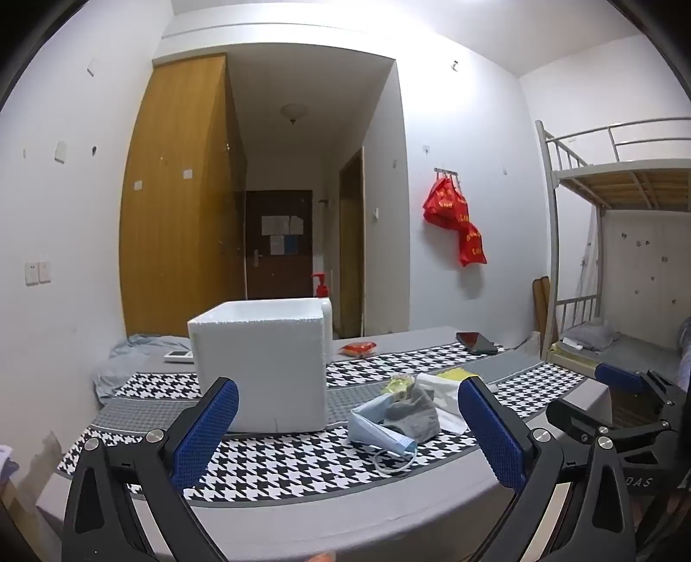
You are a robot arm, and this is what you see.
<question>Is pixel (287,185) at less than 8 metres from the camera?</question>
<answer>Yep.</answer>
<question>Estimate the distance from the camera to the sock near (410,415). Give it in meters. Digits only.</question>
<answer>0.33</answer>
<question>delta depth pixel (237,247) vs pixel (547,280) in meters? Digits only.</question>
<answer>1.07</answer>
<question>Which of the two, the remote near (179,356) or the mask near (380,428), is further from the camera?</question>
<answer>remote</answer>
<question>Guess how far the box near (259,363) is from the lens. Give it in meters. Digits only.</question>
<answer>0.30</answer>
